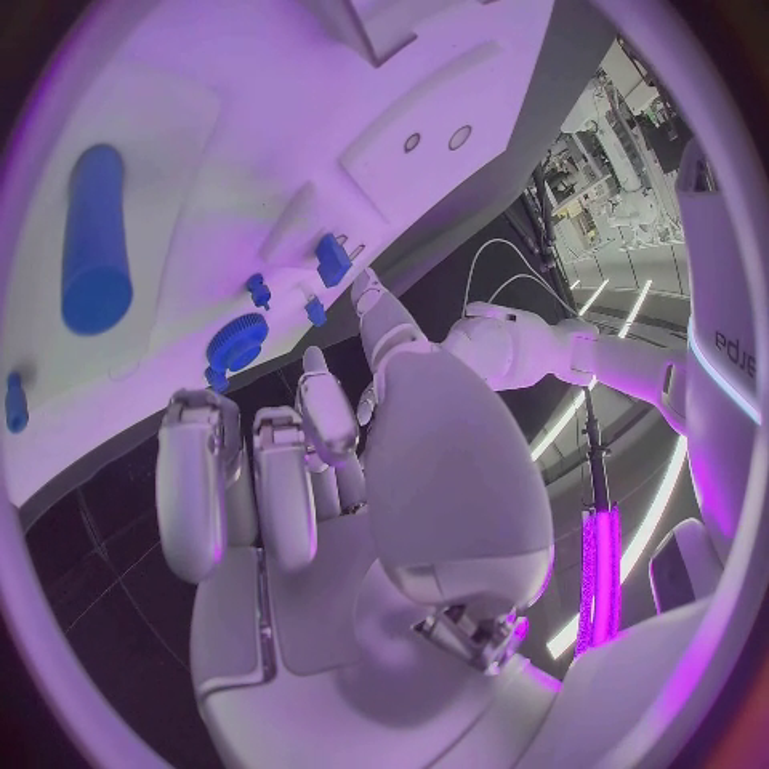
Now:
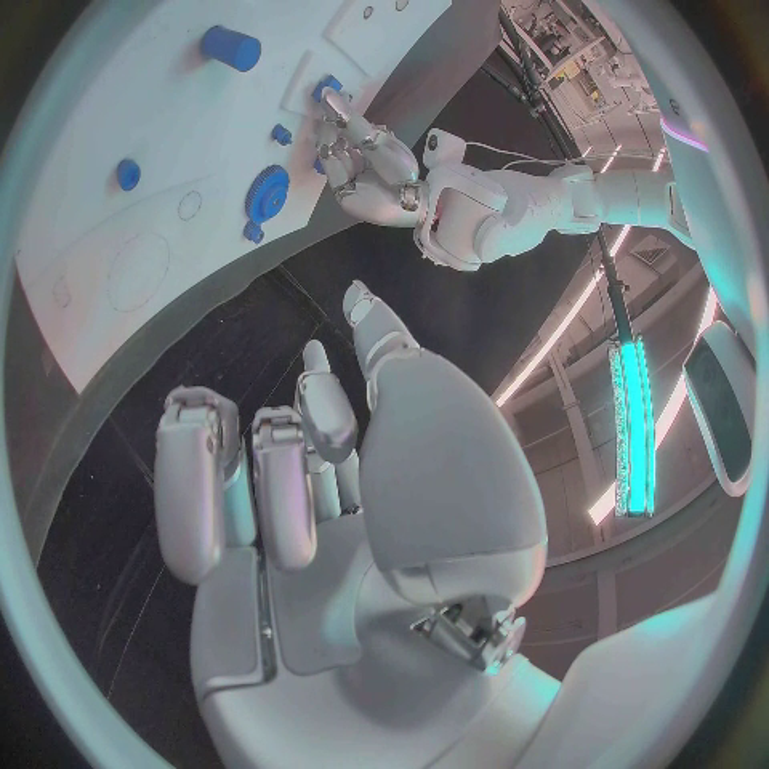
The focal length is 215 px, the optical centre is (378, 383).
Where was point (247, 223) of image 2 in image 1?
[208, 368]
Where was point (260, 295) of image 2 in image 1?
hidden
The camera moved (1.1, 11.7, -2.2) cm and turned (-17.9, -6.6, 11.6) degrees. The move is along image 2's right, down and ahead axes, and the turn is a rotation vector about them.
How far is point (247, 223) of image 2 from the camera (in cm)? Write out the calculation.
In image 1: (208, 368)
Lens distortion: too large to triangulate
Depth by eye ~ 20.4 cm
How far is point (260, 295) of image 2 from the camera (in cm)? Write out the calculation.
In image 1: hidden, so can't triangulate
Depth by eye ~ 81.3 cm
